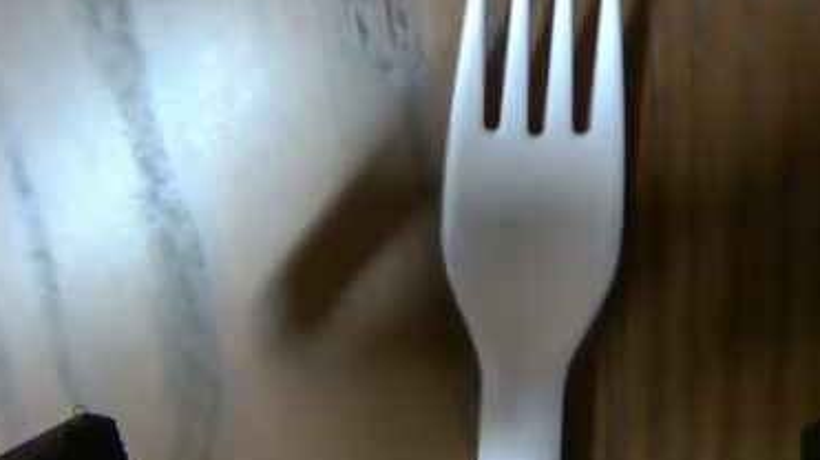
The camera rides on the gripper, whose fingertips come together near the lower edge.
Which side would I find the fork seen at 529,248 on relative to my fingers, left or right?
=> Right
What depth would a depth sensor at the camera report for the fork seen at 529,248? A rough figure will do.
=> 4 in
